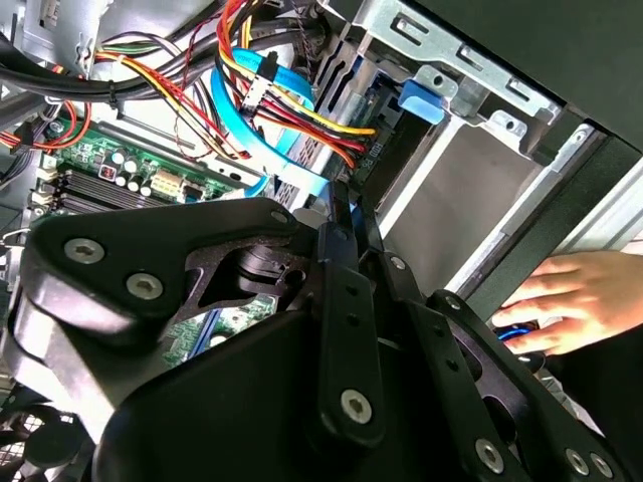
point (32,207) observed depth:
306mm
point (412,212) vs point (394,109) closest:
Point (394,109)
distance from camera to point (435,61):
139mm
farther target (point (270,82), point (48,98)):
Point (48,98)
